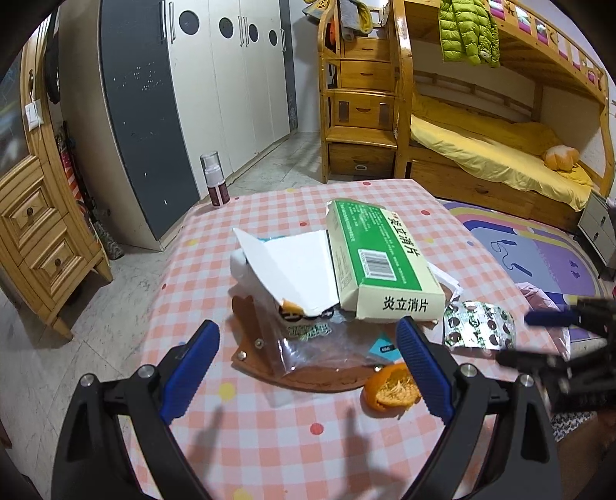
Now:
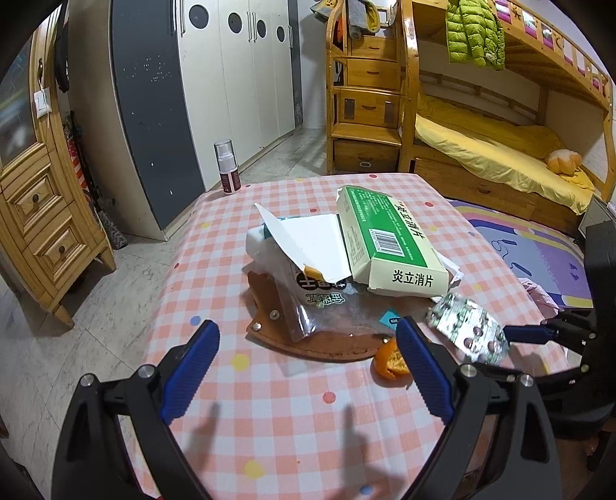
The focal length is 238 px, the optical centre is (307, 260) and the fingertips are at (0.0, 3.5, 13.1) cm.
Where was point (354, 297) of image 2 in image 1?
[342, 326]
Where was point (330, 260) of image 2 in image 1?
[315, 287]
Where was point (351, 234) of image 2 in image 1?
[340, 255]
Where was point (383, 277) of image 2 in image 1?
[372, 305]
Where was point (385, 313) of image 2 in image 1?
[376, 341]
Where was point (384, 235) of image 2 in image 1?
[374, 257]
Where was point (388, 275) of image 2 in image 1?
[377, 303]
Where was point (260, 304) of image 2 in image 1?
[244, 332]
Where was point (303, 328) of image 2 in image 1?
[285, 365]
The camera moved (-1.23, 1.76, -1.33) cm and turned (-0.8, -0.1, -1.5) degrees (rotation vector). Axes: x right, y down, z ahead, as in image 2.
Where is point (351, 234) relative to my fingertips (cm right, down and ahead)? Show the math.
In image 1: (340, 255)
Lens distortion: small
Without the rotation = (340, 255) rotated by (0.8, 0.1, 1.5) degrees = (341, 253)
Disparity in y = 253 − 234 = 19 px
Pixels from centre = 253 − 260 = -7 px
Depth = (focal length × move down − pixels from centre × move ahead) ÷ disparity = (238 × 1.76 − (-7) × (-1.33)) ÷ 19 = (418.88 − 9.31) ÷ 19 = 409.57 ÷ 19 = 21.6 cm
Right of the camera = (x − centre x) × depth ÷ focal length = (351 − 307) × 21.6 ÷ 238 = 4.0 cm
Down from the camera = (y − centre y) × depth ÷ focal length = (234 − 260) × 21.6 ÷ 238 = -2.4 cm
Offset = (right, down, depth) − fingertips = (4.0, -2.4, 21.6) − (0.0, 3.5, 13.1) = (4.0, -5.9, 8.5) cm
Is that point where the fingertips would close? no
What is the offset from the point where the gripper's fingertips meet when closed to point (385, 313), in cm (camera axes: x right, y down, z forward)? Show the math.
In image 1: (376, 341)
Lens distortion: too large to triangulate
Estimated depth ≈ 18.0 cm
Right of the camera ≈ 6.3 cm
Down from the camera ≈ 4.3 cm
Offset = (right, down, depth) − fingertips = (6.3, 4.3, 18.0) − (0.0, 3.5, 13.1) = (6.3, 0.8, 4.9) cm
Is that point where the fingertips would close? no
